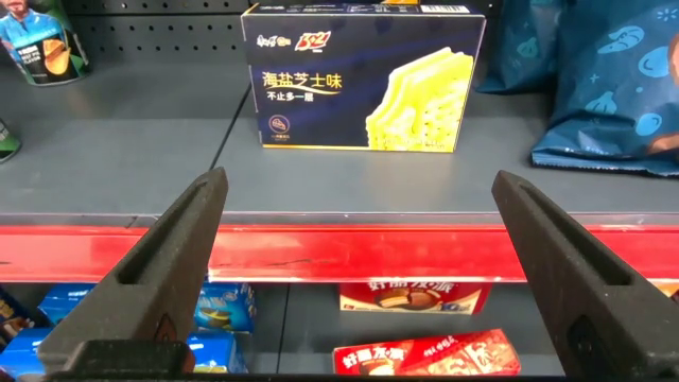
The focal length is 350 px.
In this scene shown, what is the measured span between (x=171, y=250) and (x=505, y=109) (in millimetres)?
385

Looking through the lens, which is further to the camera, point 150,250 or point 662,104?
point 662,104

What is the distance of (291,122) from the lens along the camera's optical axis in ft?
1.006

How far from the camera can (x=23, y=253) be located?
0.780ft

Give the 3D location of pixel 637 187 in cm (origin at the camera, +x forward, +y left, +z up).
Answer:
(27.0, -23.6, 0.3)

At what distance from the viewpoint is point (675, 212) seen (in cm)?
24.1

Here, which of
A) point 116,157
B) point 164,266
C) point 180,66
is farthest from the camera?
point 180,66

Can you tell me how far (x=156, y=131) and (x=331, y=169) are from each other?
180mm

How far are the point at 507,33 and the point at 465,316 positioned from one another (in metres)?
0.480

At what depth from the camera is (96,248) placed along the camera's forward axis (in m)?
0.237

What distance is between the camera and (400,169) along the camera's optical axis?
0.965 feet

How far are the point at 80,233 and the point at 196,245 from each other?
0.631 feet

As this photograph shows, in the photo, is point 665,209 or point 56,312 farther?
point 56,312

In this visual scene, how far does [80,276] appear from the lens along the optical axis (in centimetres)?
24.4

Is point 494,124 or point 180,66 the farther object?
point 180,66

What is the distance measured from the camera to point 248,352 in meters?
0.583

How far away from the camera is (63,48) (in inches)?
15.52

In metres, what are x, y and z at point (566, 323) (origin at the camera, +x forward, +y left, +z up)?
(0.084, -0.056, -0.032)

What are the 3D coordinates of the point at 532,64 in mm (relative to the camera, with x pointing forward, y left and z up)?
(389, -220, 143)

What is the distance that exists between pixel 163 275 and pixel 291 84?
0.231 metres

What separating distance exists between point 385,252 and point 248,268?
10.0 cm

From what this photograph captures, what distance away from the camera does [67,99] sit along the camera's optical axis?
1.248ft

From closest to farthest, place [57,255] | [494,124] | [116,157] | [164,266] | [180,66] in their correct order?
[164,266], [57,255], [116,157], [494,124], [180,66]
